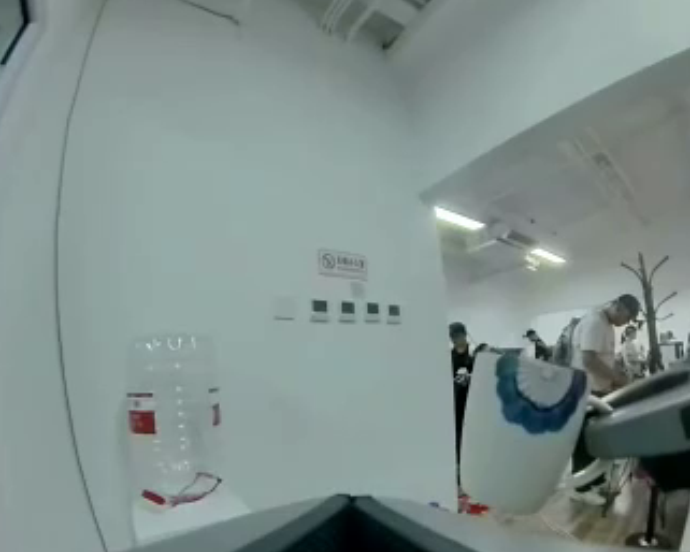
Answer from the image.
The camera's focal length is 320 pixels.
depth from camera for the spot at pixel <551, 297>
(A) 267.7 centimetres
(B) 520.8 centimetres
B
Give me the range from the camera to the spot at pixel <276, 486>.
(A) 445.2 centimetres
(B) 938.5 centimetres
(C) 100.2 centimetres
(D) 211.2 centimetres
C
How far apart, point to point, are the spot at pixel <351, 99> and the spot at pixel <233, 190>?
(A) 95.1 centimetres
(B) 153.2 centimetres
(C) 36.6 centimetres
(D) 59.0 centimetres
A
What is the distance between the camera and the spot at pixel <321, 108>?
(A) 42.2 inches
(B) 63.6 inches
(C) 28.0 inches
B
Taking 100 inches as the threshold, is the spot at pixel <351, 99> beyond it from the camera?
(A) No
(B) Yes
A
